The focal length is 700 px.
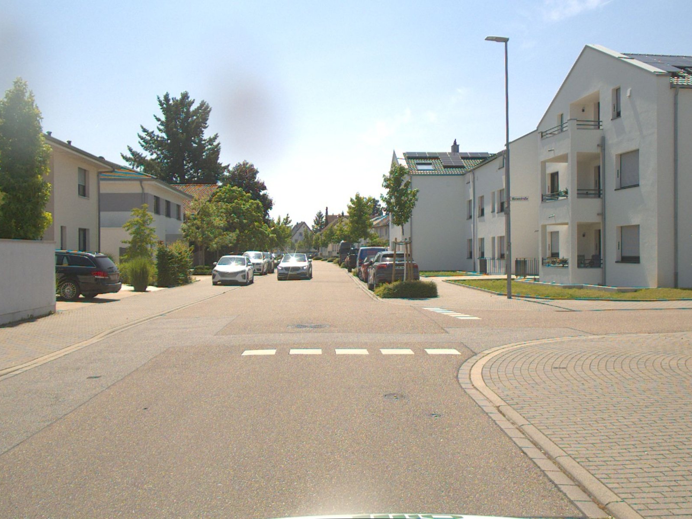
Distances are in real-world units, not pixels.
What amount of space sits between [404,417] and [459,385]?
1559mm

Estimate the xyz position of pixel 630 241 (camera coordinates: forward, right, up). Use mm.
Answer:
(28060, 11597, 715)

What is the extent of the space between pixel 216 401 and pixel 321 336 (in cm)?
503

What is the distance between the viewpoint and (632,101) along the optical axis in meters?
27.5

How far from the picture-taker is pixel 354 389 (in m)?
7.93

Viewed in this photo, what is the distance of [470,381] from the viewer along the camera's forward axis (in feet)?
27.7

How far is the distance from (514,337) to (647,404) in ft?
17.8

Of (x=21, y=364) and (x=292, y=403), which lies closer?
(x=292, y=403)

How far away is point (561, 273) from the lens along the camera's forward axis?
3076 cm

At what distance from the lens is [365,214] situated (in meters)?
49.0

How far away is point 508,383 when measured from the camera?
8.14 meters

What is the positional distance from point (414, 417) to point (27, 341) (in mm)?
8974

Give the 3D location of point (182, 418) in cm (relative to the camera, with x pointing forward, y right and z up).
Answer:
(658, -152, -142)

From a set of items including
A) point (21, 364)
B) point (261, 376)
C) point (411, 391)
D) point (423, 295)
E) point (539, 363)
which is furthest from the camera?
point (423, 295)

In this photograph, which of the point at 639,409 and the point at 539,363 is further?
the point at 539,363

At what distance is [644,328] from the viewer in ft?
44.7

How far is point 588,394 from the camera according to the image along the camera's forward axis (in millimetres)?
7389

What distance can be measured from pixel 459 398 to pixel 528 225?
120 ft

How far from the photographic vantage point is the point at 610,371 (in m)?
8.68

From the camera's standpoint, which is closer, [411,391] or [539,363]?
[411,391]

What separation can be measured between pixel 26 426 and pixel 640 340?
9697mm

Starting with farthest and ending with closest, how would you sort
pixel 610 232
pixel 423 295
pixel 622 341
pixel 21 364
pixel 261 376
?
1. pixel 610 232
2. pixel 423 295
3. pixel 622 341
4. pixel 21 364
5. pixel 261 376

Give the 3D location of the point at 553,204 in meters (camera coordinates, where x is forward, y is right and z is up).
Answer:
(31.42, 9.42, 2.37)
